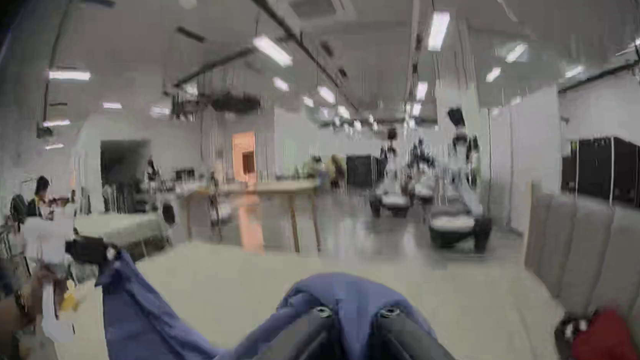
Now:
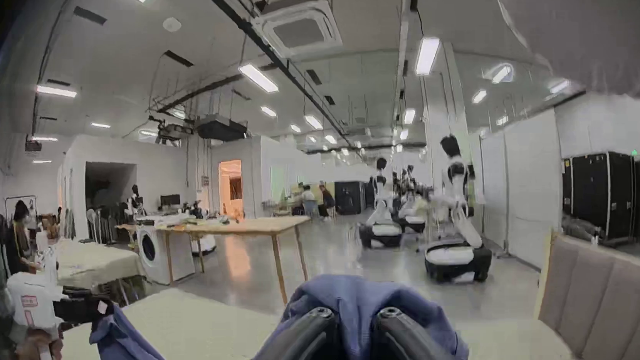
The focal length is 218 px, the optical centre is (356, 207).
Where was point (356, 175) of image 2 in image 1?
[368, 149]
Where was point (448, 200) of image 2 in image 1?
[451, 168]
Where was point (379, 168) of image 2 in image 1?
[390, 138]
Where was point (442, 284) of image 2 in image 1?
[444, 249]
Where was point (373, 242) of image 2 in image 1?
[382, 210]
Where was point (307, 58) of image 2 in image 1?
[320, 31]
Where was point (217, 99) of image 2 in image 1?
[231, 73]
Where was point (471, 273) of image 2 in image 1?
[472, 239]
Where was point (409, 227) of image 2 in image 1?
[417, 199]
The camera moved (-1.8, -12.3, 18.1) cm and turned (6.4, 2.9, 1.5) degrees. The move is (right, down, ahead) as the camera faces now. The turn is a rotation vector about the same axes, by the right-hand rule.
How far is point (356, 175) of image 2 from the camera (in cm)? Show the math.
In image 1: (368, 149)
Lens distortion: small
Without the rotation = (368, 149) rotated by (-6.4, -2.9, -1.5) degrees = (356, 174)
Shift in y = 174 - 175 = -1 px, too small to triangulate
Depth by eye ~ 806.0 cm
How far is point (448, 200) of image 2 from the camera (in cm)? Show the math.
In image 1: (451, 168)
Lens distortion: too large to triangulate
Depth by eye ~ 193.7 cm
